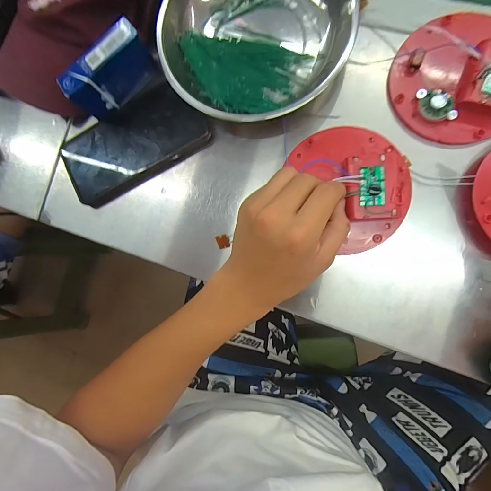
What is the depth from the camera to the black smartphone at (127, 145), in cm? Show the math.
Edges: (77, 196), (206, 116)
Actual size across the view: about 16.6 cm
Apparent size = sqrt((206 - 77)^2 + (196 - 116)^2) = 152 px
Focal length: about 300 px
Distance from the camera = focal length * actual size / apparent size = 300 * 16.6 / 152 = 32.8 cm
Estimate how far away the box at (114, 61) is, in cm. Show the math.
Edges: (67, 98), (137, 31)
Actual size across the view: about 9.9 cm
Apparent size = sqrt((137 - 67)^2 + (98 - 31)^2) = 97 px
Distance from the camera = focal length * actual size / apparent size = 300 * 9.9 / 97 = 30.6 cm
